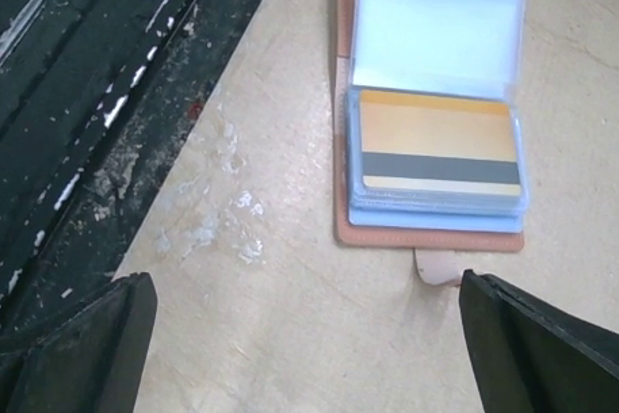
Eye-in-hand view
**Question:** Along its longest axis, how long is the gold card? Use millimeters.
**Answer:** I make the gold card about 85 mm.

**Question:** what is distance of the gold card to the camera
Use millimeters.
**Answer:** That's 307 mm.

